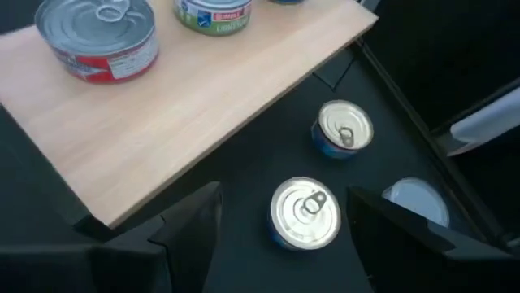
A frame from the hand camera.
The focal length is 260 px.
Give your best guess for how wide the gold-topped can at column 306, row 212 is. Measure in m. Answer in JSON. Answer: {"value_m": 0.085}
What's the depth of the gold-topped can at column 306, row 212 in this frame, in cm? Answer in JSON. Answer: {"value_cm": 31.2}
